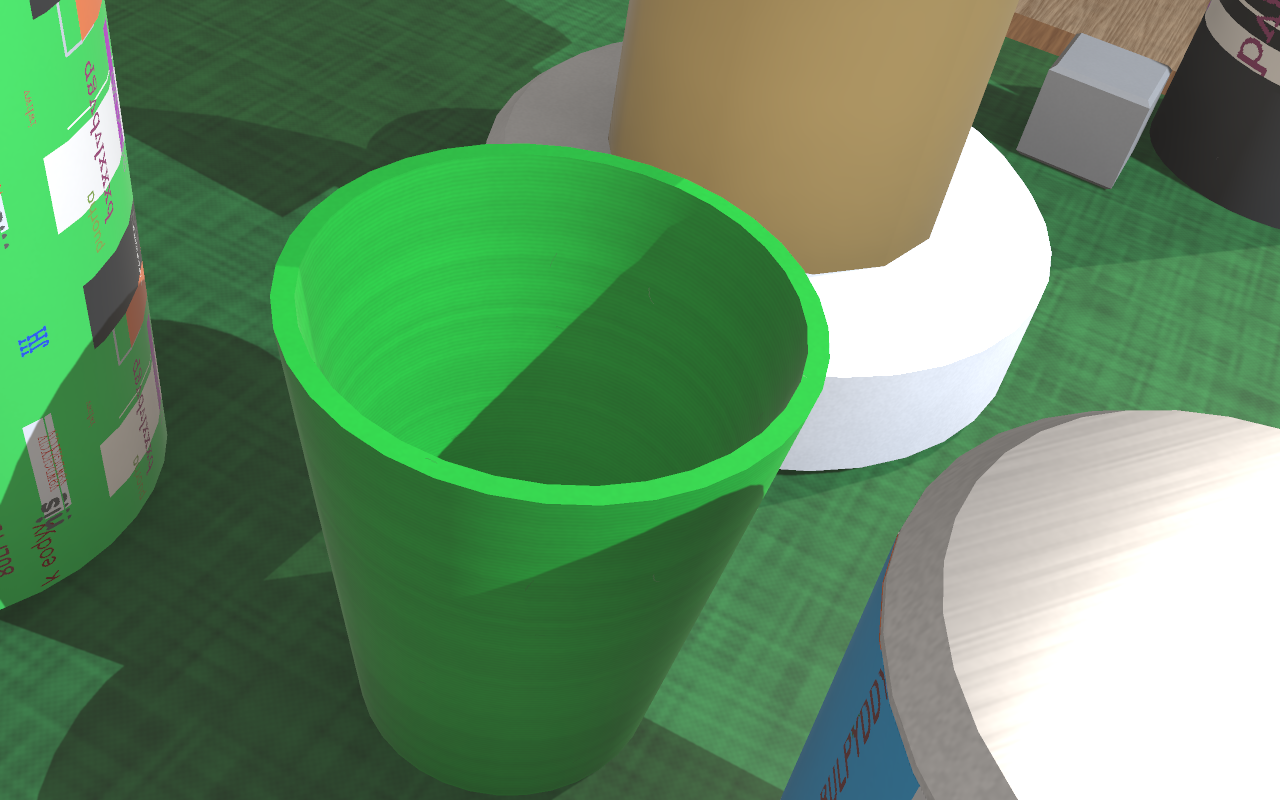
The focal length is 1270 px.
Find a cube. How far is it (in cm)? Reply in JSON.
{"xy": [1093, 109], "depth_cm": 36.9}
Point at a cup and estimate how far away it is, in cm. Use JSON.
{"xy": [543, 381], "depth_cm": 22.0}
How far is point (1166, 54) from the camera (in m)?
2.327
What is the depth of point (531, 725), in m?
0.189
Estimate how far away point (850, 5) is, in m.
0.227
